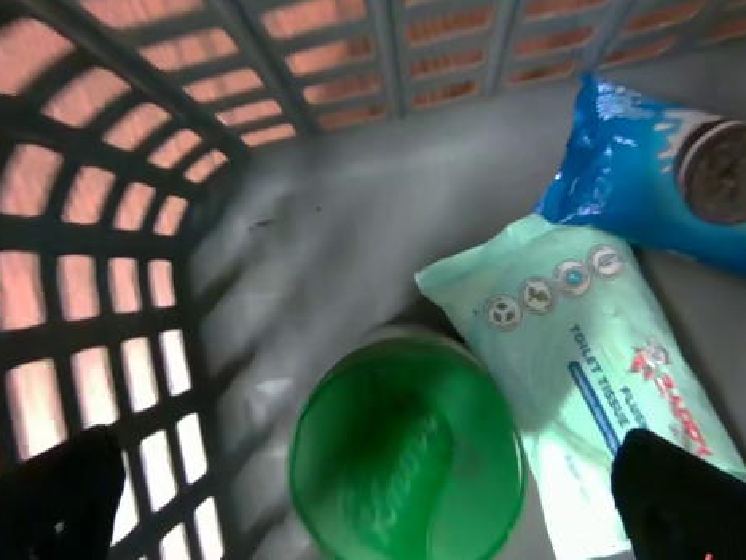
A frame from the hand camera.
Input: How far are the tips of the gripper jaws from the blue cookie packet?
a) 6.9 inches b) 4.6 inches
Output: a)
